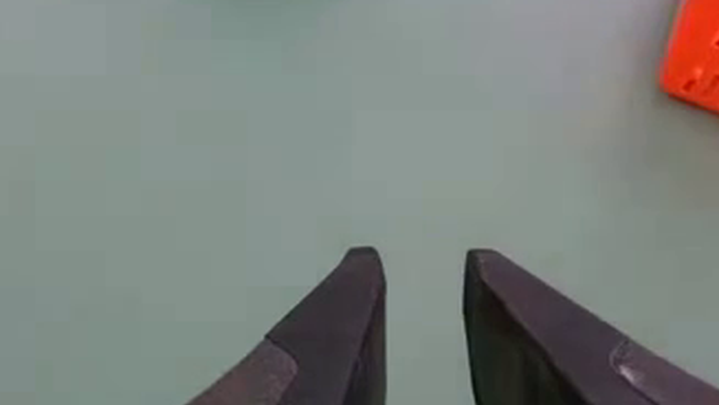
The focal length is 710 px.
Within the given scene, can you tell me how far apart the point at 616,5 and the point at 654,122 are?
7.4cm

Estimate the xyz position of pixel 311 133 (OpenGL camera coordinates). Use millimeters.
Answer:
(-17, 25, -254)

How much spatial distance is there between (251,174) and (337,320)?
0.538 ft

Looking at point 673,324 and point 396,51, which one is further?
point 396,51

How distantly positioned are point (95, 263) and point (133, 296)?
0.016 m

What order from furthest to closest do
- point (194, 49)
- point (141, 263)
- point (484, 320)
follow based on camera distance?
point (194, 49) → point (141, 263) → point (484, 320)

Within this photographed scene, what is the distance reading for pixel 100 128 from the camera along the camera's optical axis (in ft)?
0.806

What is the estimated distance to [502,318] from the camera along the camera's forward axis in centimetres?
8.4

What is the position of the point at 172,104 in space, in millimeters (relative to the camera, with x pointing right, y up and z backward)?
(-67, 35, -255)

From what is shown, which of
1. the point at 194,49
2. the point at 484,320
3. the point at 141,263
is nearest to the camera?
the point at 484,320

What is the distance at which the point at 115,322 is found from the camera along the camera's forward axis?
205 mm

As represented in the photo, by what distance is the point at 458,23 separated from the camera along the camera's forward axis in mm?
301

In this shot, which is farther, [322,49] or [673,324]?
[322,49]

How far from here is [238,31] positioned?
0.926 ft

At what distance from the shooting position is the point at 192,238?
22.3 cm

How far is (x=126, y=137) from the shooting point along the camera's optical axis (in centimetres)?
24.5

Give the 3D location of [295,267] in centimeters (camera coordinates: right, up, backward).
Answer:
(-2.0, -2.0, -22.0)

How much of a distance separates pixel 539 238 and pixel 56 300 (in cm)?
15.1

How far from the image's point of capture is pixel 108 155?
9.43 inches

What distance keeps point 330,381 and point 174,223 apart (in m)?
0.169

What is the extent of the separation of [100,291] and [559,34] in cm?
21.1

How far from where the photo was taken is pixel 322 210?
0.767 ft
